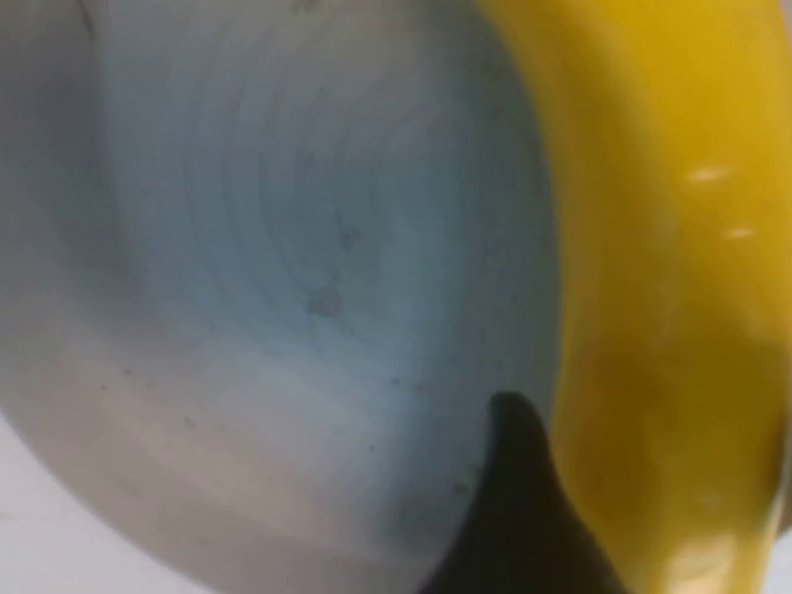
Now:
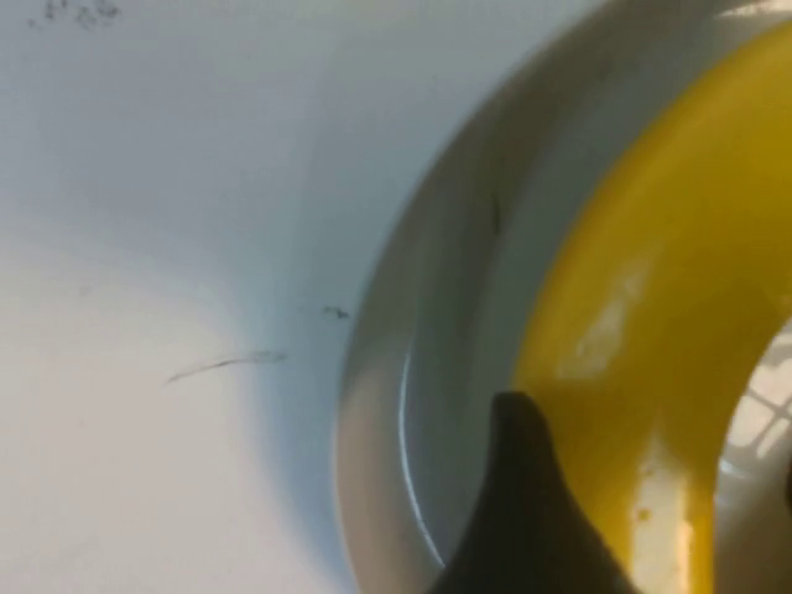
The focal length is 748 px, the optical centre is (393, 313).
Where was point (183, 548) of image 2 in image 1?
out of view
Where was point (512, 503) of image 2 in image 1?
on the gripper
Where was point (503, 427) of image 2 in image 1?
on the gripper
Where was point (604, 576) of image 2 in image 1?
on the gripper
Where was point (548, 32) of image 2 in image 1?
out of view
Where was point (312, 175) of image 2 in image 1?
out of view
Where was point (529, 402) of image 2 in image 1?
on the gripper
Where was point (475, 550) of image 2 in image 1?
on the gripper
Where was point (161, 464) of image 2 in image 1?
out of view
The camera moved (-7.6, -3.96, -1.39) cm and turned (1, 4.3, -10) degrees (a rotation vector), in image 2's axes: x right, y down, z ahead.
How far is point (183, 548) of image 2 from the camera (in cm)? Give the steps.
Same point in image 1: out of view, so can't triangulate
Estimated depth ≈ 16.7 cm
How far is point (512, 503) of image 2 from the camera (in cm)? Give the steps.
Same point in image 1: it moves with the camera, so can't triangulate
Estimated depth ≈ 8.3 cm
